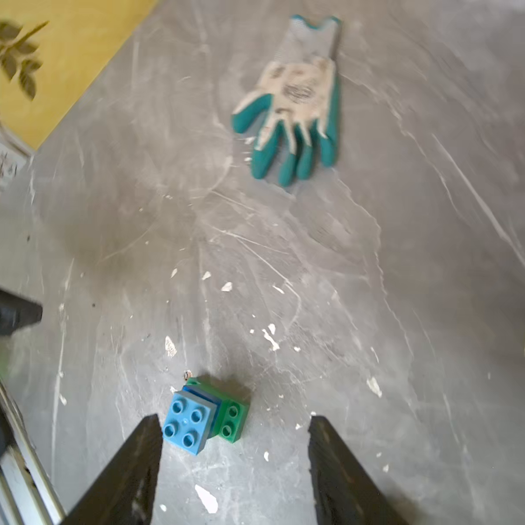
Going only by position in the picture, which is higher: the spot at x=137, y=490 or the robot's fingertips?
the robot's fingertips
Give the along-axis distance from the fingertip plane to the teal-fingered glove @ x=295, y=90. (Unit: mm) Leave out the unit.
349
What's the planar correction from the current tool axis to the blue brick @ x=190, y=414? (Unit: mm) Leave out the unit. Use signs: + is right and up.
(-30, -110)
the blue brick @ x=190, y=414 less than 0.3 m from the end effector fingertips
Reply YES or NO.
YES
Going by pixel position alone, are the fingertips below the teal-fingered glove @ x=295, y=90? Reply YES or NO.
YES
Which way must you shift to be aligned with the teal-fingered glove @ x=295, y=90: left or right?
right
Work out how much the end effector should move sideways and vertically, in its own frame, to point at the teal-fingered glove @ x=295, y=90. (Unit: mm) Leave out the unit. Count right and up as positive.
(79, 104)
